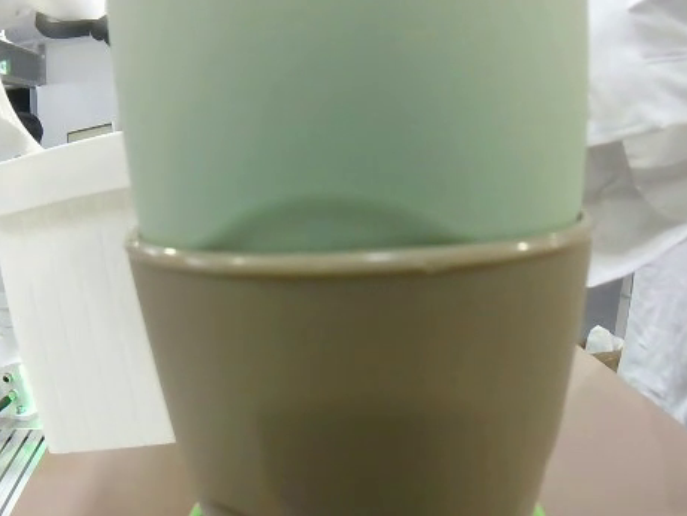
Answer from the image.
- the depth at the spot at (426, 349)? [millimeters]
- About 61 millimeters.
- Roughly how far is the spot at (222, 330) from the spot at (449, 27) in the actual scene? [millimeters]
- I'd say 43 millimeters.
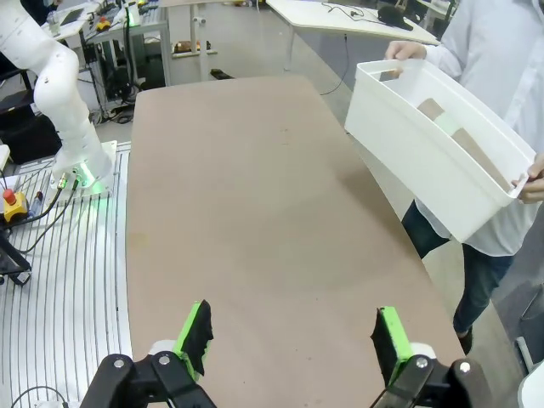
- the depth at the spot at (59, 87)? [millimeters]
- About 571 millimeters.
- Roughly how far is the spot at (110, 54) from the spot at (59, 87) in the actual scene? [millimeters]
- I'd say 2164 millimeters.
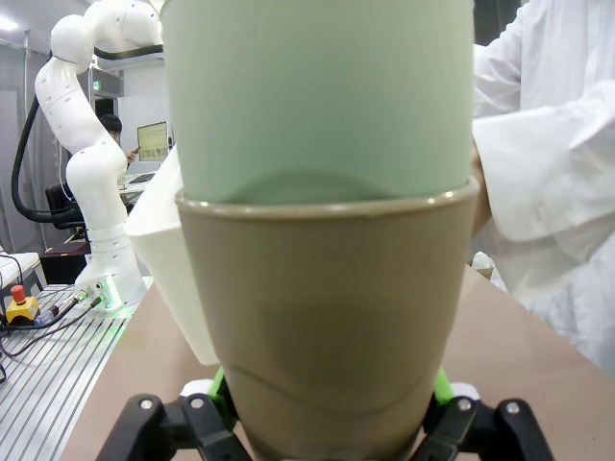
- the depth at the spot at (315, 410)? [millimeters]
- About 77 millimeters.
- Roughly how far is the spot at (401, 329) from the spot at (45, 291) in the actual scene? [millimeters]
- I'd say 1146 millimeters.
